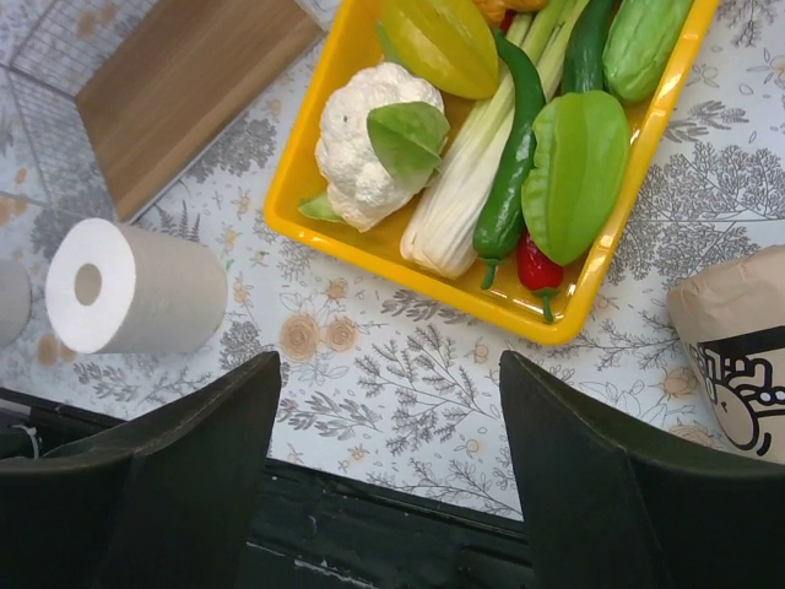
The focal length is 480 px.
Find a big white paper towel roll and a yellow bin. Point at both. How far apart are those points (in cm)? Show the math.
Big white paper towel roll: at (129, 288), depth ~ 36.9 cm
Yellow bin: at (352, 48), depth ~ 37.1 cm
Gap in the image plane ~ 25.4 cm
Depth gap = 37.1 - 36.9 = 0.2 cm
Distance = sqrt(gap in the image plane**2 + depth gap**2) = sqrt(25.4**2 + 0.2**2) = 25.4 cm
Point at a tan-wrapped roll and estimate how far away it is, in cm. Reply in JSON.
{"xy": [726, 309], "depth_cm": 22.1}
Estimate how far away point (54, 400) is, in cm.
55.1
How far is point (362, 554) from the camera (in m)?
0.380
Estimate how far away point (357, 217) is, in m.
0.352
